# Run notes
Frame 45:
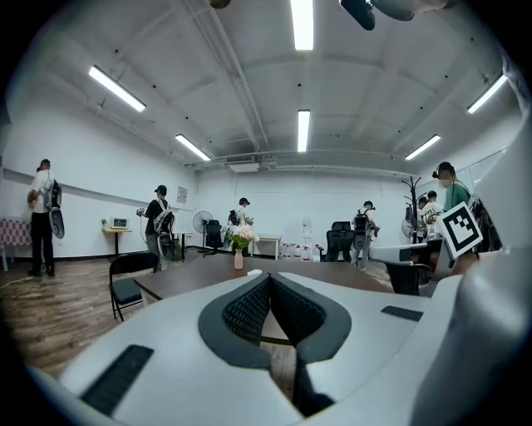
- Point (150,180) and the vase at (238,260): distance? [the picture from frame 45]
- 3.60 meters.
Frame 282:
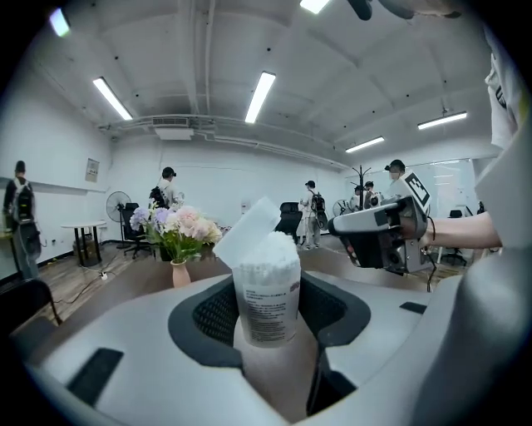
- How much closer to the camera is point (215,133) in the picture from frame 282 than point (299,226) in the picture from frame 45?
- 0.86 meters.
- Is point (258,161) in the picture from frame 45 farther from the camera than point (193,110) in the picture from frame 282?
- Yep.
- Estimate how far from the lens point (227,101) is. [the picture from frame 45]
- 1.93 meters.
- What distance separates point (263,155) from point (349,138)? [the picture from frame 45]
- 2.59 meters.
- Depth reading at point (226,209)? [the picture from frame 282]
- 3.12 meters.
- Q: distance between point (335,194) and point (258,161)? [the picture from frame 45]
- 2.50 meters.
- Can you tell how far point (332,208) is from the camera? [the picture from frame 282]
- 4.39 meters.
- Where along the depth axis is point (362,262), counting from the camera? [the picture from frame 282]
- 0.16 meters.
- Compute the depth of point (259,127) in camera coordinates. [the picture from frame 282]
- 3.20 meters.
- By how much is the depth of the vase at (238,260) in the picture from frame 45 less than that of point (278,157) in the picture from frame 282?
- 2.86 meters.
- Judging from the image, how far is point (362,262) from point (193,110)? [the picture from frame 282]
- 3.55 meters.
